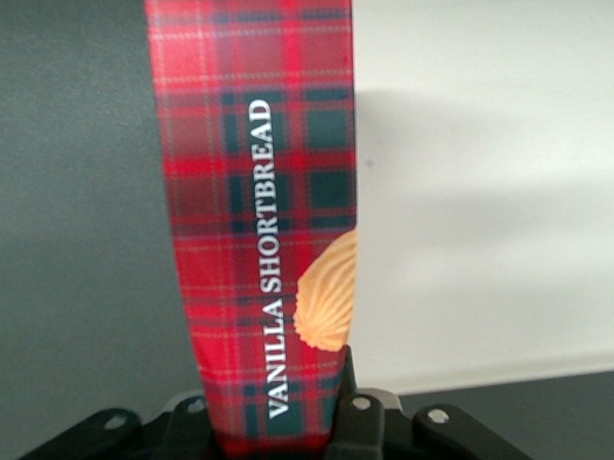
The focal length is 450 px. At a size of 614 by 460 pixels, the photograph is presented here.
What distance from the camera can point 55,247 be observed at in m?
0.263

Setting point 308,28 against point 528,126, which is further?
point 528,126

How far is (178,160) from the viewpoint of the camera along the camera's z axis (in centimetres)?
9.5

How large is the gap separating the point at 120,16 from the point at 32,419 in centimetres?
24.4

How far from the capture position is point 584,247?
26.2 cm

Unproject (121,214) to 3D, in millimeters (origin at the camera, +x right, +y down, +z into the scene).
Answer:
(-106, -9, 260)

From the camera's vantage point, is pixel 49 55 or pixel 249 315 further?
pixel 49 55

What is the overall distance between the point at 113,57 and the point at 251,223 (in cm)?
19.8

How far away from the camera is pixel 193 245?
3.90 inches

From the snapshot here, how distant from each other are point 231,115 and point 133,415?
0.265 feet

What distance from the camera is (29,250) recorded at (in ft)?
0.865

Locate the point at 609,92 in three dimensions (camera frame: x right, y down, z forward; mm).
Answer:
(171, -78, 248)

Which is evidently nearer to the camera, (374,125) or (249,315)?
(249,315)

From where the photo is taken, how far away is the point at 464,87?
247mm

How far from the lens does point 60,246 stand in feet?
0.864

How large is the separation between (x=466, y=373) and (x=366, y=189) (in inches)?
5.10

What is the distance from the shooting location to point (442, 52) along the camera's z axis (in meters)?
0.244

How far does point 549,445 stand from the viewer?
288mm

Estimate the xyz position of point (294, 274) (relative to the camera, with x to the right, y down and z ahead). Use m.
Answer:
(-0.003, 0.010, 0.101)

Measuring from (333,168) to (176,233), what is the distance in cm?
3.7

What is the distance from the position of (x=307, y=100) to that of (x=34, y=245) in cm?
23.5
